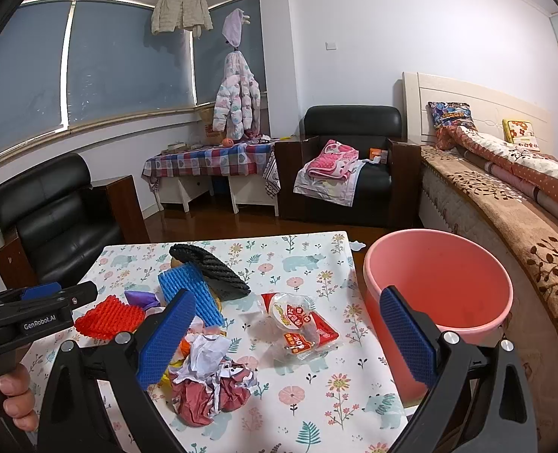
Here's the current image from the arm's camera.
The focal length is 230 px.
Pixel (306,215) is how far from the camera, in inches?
60.4 in
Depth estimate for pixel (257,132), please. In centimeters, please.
181.0 cm
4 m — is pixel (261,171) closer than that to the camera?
Yes
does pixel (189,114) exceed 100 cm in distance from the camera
Yes
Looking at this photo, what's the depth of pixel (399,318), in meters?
0.083 m
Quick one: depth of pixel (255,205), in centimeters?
192.3 cm
